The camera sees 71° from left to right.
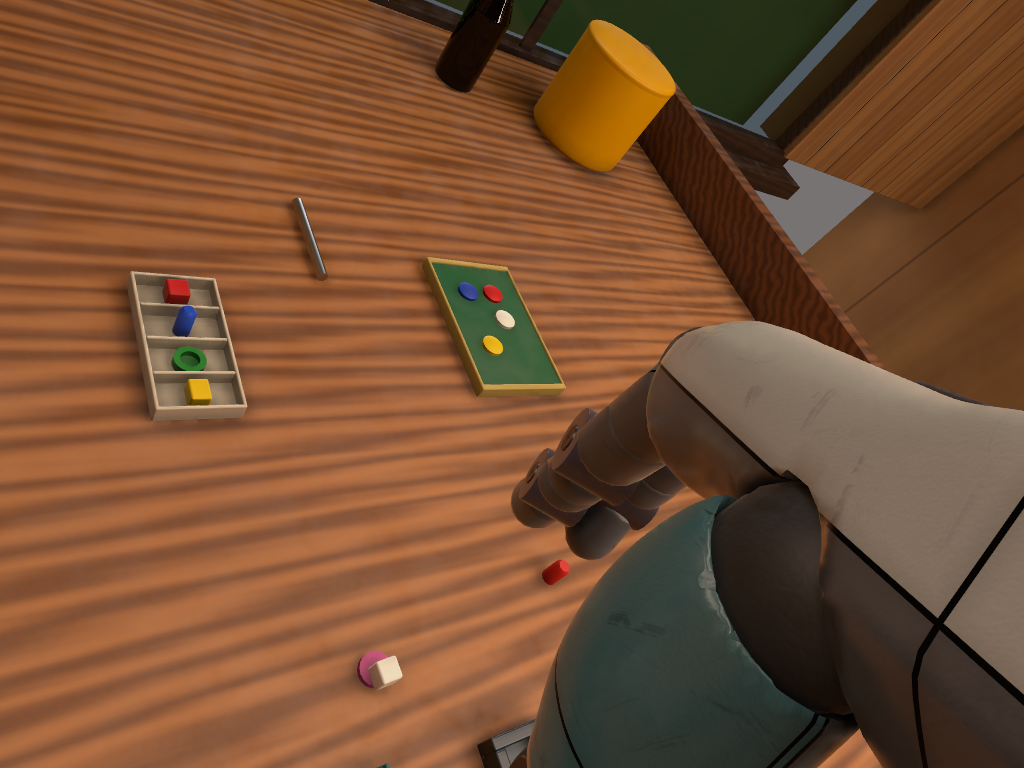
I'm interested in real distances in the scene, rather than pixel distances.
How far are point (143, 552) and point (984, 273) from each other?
2896 mm

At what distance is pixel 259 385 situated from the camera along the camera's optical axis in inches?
24.69

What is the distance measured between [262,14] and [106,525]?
2.578 feet

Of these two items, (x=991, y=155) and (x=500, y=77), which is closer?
(x=500, y=77)

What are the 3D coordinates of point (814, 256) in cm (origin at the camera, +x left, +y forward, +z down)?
(-129.4, 305.0, -54.5)

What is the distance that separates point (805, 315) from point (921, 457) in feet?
3.99

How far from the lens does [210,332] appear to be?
0.63 m

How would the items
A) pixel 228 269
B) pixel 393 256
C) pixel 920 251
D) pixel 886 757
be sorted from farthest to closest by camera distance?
pixel 920 251
pixel 393 256
pixel 228 269
pixel 886 757

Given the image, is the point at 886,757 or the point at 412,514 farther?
the point at 412,514

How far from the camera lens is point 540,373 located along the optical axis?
831 mm

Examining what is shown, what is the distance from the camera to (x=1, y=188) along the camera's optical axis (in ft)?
1.98

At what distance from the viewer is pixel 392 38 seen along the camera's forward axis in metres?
1.16

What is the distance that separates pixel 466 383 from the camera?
773mm

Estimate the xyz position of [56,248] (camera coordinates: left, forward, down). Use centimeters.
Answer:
(38.2, 59.8, -11.4)

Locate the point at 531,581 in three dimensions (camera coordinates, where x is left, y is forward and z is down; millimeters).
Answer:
(-18, 663, 184)

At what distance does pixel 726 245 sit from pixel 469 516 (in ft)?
2.87

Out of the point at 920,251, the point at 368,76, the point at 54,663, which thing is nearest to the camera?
the point at 54,663

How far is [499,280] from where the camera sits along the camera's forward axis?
2.941ft

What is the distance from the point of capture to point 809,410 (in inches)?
3.97

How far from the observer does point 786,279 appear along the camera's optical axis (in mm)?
1231

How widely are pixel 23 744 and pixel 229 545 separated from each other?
0.546 ft

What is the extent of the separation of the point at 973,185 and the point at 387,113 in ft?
8.07

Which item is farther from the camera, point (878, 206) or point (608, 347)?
point (878, 206)
